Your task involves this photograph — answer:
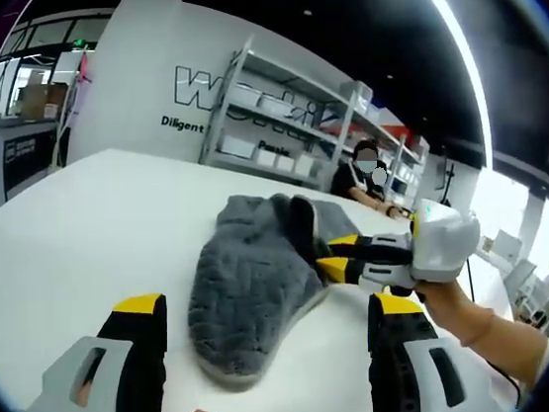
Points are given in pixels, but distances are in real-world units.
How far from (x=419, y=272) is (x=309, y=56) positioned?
10.968 feet

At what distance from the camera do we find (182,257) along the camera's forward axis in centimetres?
23.0

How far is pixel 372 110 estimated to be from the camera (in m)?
2.718

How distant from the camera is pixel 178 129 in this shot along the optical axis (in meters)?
2.176

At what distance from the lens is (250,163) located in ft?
7.512

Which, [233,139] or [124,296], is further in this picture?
[233,139]

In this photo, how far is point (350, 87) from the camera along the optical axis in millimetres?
2547

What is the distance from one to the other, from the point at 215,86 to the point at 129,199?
94.31 inches

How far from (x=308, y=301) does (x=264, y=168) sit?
7.335ft

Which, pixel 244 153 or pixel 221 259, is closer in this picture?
pixel 221 259

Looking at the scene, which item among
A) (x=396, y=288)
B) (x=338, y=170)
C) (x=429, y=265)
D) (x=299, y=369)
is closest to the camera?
(x=299, y=369)

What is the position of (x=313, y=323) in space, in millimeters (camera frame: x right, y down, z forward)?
(41, 121, 191)

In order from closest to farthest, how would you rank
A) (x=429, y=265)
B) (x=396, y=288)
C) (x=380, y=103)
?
(x=429, y=265) < (x=396, y=288) < (x=380, y=103)

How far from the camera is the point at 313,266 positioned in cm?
25.7

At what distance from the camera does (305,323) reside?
0.188 m

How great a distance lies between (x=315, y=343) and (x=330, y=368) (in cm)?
3.2

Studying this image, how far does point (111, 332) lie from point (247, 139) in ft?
8.993

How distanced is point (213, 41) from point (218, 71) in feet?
1.462

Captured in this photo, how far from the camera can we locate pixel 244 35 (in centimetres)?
204.5

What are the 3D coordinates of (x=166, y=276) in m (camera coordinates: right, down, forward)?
(-0.111, 0.073, 0.188)

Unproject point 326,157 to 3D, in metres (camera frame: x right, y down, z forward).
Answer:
(0.853, -0.783, 3.276)

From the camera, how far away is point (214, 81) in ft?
7.051

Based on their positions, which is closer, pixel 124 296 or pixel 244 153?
pixel 124 296
